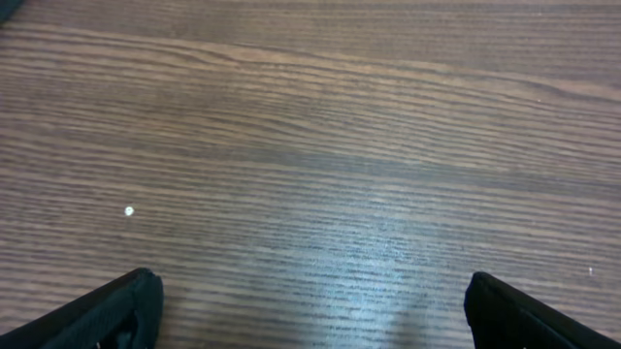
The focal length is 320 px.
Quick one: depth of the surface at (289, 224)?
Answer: Looks like 13.8 cm.
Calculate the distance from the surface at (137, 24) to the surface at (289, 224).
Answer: They're about 15.9 cm apart.
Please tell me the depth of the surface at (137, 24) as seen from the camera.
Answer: Roughly 19.1 cm.
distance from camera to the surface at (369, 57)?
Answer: It's roughly 19.1 cm from the lens.
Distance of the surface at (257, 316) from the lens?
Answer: The camera is 12.0 cm from the surface at (257, 316).
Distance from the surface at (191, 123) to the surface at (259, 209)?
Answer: 5.9 cm
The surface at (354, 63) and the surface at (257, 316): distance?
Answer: approx 14.6 cm
